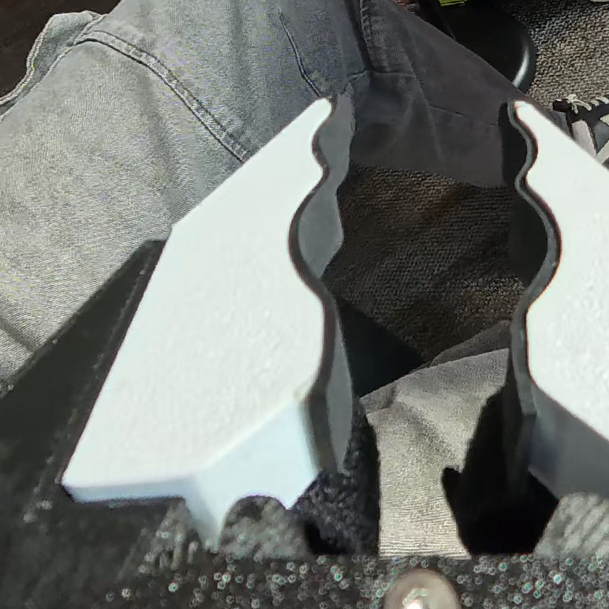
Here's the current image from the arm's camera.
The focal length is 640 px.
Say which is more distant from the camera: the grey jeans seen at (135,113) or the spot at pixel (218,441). The grey jeans seen at (135,113).
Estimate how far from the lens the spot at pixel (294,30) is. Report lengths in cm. 38.3 centimeters.
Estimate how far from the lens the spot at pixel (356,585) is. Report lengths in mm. 57 millimeters.
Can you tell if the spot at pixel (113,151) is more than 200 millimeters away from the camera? Yes.
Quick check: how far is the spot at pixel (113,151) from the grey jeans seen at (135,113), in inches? 1.0 inches.
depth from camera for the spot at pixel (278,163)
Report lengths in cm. 11.1 centimeters.
